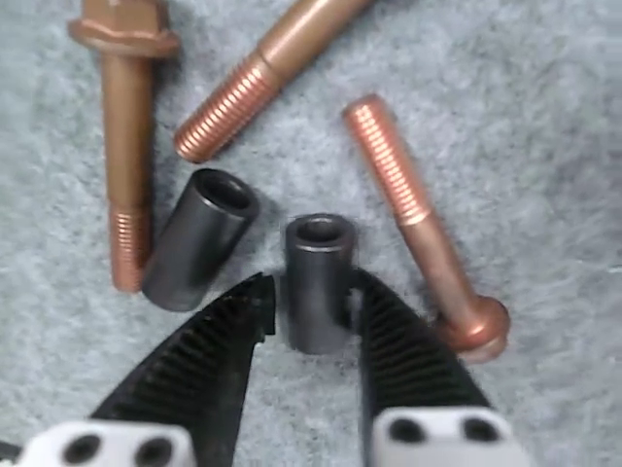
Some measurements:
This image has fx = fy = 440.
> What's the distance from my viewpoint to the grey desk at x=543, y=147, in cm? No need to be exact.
10 centimeters.
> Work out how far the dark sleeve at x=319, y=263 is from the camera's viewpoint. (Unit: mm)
106 millimeters.
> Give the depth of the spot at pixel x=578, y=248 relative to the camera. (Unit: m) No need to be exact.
0.11 meters.
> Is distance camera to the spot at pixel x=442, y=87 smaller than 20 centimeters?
Yes.
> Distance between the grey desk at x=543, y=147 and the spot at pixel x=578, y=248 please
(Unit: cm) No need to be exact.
3 centimeters.
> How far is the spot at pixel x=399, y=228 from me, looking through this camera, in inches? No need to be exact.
4 inches.
